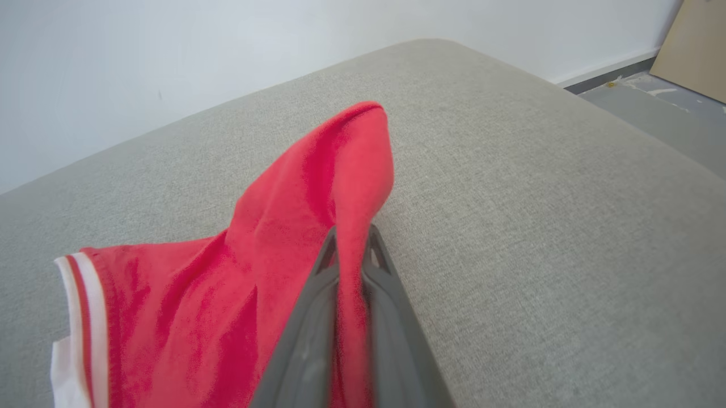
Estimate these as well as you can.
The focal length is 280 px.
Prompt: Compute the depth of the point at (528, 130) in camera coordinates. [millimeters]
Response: 220 millimeters.

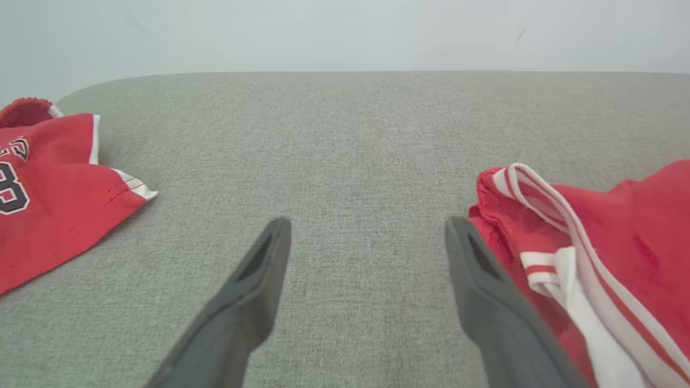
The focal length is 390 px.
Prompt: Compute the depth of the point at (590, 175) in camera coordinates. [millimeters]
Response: 242 millimeters.

